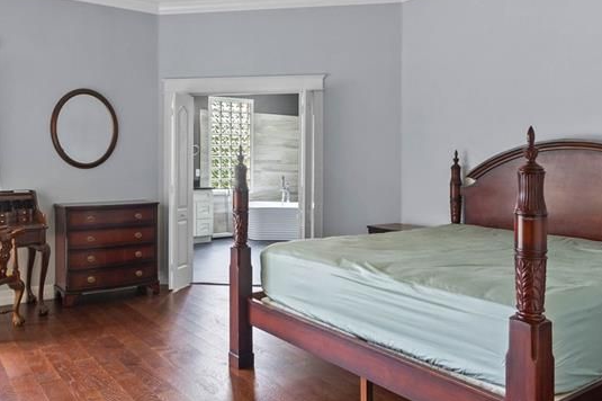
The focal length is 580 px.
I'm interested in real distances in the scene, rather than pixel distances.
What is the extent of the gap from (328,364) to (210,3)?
367 centimetres

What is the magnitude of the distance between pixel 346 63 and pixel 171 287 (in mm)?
2724

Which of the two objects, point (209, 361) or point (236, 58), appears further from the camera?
point (236, 58)

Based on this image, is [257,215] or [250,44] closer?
[250,44]

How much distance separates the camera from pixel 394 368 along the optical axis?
2465 millimetres

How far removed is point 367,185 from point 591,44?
2266 mm

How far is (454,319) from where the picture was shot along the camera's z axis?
226 centimetres

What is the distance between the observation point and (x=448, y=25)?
197 inches

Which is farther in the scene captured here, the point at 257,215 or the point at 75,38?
the point at 257,215

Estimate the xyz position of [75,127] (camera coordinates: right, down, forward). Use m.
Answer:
(-2.08, -0.67, 5.28)

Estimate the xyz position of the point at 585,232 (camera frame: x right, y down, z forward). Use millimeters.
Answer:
(1920, 212, 4001)

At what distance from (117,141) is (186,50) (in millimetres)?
1128

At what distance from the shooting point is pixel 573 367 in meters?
2.11

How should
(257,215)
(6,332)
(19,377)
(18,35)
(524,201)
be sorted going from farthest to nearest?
(257,215)
(18,35)
(6,332)
(19,377)
(524,201)

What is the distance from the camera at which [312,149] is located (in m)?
5.50

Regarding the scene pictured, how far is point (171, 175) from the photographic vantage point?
5552mm

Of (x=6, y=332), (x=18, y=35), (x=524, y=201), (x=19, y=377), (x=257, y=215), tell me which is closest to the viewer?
(x=524, y=201)

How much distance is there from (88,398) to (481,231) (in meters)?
2.85

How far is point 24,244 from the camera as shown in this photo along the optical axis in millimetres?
4599

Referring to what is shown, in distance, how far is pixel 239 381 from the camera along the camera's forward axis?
332 cm

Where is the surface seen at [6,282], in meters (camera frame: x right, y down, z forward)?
(-2.14, 0.59, 4.18)

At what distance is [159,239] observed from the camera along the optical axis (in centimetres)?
576

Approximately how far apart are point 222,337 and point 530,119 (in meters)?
2.80
